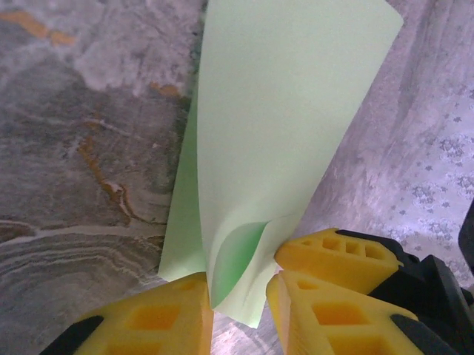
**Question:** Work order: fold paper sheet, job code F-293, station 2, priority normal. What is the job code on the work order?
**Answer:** F-293

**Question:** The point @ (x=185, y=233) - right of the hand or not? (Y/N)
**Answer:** N

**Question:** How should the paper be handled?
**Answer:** Gently, so it doesn't crease or tear.

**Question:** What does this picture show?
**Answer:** Yellow and black gripper fingers are pinching a folded piece of pale green paper above a grey, marbled surface.

